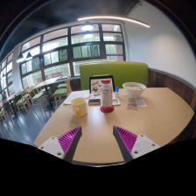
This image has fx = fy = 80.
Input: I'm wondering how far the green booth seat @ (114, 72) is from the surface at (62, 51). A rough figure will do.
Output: 246 cm or so.
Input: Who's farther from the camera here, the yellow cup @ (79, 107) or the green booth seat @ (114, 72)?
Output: The green booth seat, it's more distant.
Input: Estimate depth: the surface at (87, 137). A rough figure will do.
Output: 28 cm.
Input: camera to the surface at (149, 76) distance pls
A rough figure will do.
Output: 117 cm from the camera.
